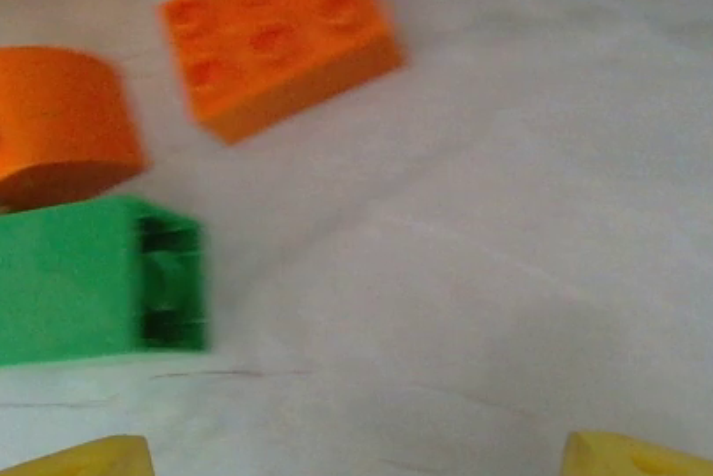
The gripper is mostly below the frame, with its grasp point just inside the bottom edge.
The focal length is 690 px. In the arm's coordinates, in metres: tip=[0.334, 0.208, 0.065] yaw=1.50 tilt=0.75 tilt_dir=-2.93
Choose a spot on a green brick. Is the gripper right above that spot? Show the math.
Green brick: at (34, 284)
Going straight down, the gripper lands at: (419, 440)
Error right in the picture ≈ -0.071 m
Error up in the picture ≈ 0.031 m
Picture right, in the arm's axes = (cos(yaw), sin(yaw)) = (cos(1.50), sin(1.50)) = (0.071, 0.997)
Picture up, in the arm's axes = (-sin(yaw), cos(yaw)) = (-0.997, 0.071)
Move = error right × picture right + error up × picture up = -0.071 × (0.071, 0.997) + 0.031 × (-0.997, 0.071) = (-0.036, -0.069) m
Goal = tip + move = (0.334, 0.208) + (-0.036, -0.069) = (0.298, 0.139) m
Length of the move = √((-0.036)² + (-0.069)²) = 0.078 m
Lined up (within 0.02 m)? 0.078 ≥ 0.02, so no
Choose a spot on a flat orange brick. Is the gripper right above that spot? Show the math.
Flat orange brick: at (282, 22)
Going straight down, the gripper lands at: (419, 440)
Error right in the picture ≈ -0.022 m
Error up in the picture ≈ 0.085 m
Picture right, in the arm's axes = (cos(yaw), sin(yaw)) = (cos(1.50), sin(1.50)) = (0.071, 0.997)
Picture up, in the arm's axes = (-sin(yaw), cos(yaw)) = (-0.997, 0.071)
Move = error right × picture right + error up × picture up = -0.022 × (0.071, 0.997) + 0.085 × (-0.997, 0.071) = (-0.086, -0.016) m
Goal = tip + move = (0.334, 0.208) + (-0.086, -0.016) = (0.248, 0.192) m
Length of the move = √((-0.086)² + (-0.016)²) = 0.087 m
Lined up (within 0.02 m)? 0.087 ≥ 0.02, so no
